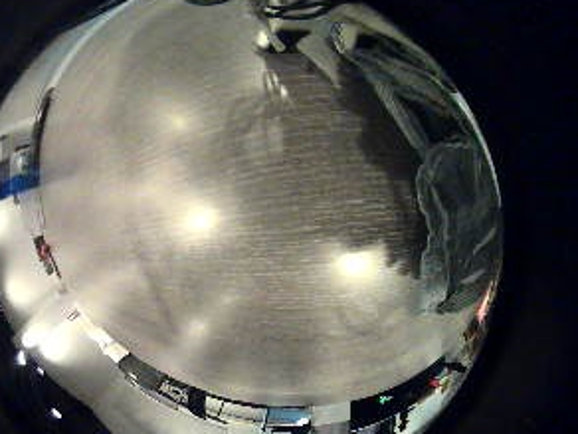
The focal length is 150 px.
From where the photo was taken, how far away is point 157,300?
0.220ft

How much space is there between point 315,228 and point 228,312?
66mm

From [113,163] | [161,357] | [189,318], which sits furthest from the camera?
[161,357]

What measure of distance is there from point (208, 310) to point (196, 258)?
1.45 inches

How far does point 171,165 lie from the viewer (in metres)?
0.051

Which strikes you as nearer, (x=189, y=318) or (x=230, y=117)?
(x=230, y=117)

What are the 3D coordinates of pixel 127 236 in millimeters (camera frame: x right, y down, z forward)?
(-100, 9, 56)

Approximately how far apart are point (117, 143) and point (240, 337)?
14.9 centimetres

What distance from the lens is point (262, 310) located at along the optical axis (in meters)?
0.068

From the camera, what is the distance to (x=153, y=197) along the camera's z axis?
0.053 metres

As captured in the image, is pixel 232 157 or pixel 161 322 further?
pixel 161 322

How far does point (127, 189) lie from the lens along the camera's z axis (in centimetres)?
5.1

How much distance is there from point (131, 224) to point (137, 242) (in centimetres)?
1.2

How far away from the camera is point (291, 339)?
0.242ft

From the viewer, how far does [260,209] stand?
5.7cm

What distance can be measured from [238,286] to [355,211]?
2.43 inches

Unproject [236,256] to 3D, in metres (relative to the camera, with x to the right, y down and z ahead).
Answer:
(-0.023, 0.017, 0.061)

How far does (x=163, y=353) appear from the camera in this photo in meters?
0.089

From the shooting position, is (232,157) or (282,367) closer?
(232,157)

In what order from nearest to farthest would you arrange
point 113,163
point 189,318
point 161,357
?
1. point 113,163
2. point 189,318
3. point 161,357

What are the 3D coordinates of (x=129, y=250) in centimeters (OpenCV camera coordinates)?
(-10.3, 2.0, 5.8)

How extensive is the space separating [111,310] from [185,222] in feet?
0.726

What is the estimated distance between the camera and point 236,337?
0.074m
